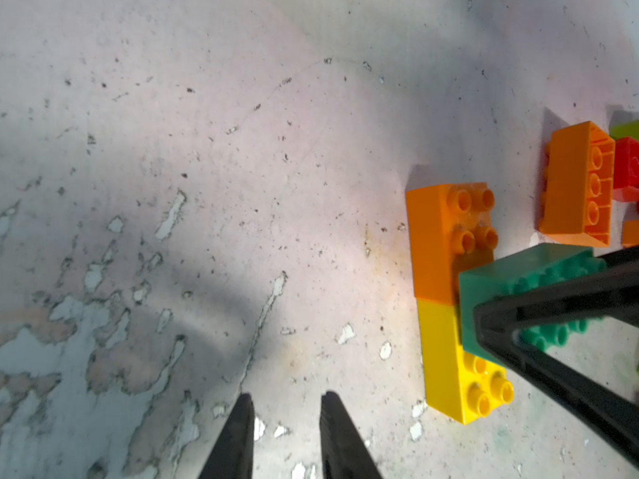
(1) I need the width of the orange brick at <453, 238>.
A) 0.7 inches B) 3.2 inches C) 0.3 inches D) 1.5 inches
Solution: D) 1.5 inches
